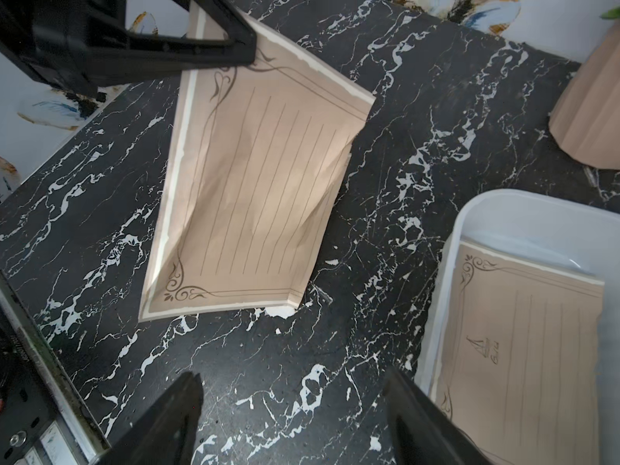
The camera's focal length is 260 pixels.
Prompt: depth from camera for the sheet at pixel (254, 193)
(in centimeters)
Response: 18.5

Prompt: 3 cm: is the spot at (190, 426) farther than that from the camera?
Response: Yes

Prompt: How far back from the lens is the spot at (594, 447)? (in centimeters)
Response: 21.9

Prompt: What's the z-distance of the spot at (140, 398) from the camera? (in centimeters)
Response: 27.2

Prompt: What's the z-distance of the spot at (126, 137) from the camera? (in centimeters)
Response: 41.2

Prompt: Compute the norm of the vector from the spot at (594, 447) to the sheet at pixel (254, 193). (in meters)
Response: 0.325

